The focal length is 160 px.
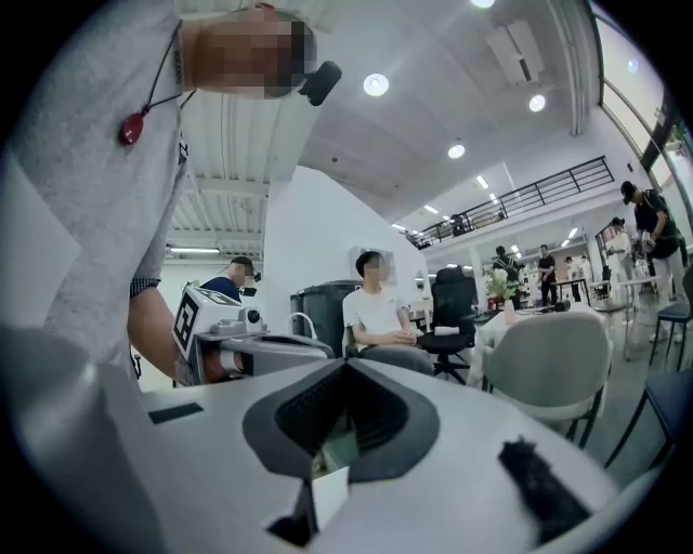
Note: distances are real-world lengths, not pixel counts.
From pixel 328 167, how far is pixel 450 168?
4.428 m

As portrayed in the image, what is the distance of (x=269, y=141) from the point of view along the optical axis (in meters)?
1.321

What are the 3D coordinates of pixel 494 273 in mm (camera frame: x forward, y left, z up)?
(725, -796, 30)

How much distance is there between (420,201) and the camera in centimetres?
615.3

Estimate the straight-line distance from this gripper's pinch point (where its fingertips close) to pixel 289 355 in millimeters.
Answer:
48

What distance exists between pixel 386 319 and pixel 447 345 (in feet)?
2.231

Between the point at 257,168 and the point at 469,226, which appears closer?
the point at 257,168

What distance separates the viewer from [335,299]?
1.270m

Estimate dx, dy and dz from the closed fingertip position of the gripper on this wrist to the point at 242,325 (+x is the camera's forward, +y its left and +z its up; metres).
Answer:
(0.059, 0.118, -0.001)

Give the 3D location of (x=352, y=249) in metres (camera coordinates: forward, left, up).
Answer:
(2.995, -0.053, 0.543)

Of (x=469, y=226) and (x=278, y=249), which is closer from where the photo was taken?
(x=278, y=249)

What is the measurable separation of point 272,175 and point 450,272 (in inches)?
92.30

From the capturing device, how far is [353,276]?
283.9 cm

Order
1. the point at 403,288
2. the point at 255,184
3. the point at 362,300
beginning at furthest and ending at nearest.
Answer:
the point at 403,288, the point at 255,184, the point at 362,300

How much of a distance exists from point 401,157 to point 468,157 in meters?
2.351

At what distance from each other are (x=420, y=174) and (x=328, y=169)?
357.9cm

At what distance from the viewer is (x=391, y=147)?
171.38 inches

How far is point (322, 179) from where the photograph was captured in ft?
9.995

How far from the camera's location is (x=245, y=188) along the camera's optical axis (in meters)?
1.816

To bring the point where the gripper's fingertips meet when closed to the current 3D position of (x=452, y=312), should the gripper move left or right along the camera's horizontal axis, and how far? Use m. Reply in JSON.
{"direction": "right", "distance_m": 1.063}

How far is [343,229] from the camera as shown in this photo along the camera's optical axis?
304.7 cm

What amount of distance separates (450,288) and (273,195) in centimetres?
222.9

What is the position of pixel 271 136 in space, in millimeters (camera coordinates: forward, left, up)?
(1276, 811, 1470)

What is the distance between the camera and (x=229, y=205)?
220.3 centimetres

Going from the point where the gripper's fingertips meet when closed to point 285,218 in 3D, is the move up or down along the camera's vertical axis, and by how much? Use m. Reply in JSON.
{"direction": "up", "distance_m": 0.737}

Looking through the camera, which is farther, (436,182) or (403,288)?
(436,182)

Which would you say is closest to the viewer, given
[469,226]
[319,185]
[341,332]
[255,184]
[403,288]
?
[341,332]
